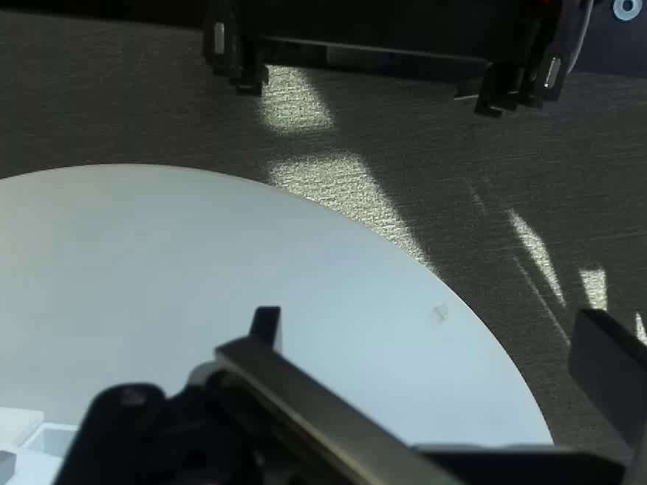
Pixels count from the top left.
In this photo, of the spot at (580, 7) and the spot at (373, 208), the more distant one is the spot at (373, 208).
Of the two, the spot at (8, 260) and the spot at (213, 376), the farther is the spot at (8, 260).
The camera's distance to the spot at (564, 351) comes out to 141 centimetres.
In this image, the spot at (86, 269) is behind the spot at (515, 484) by roughly 49 centimetres.
Measured in 3D, the distance from the spot at (515, 484) to the spot at (580, 7) is 35 centimetres.
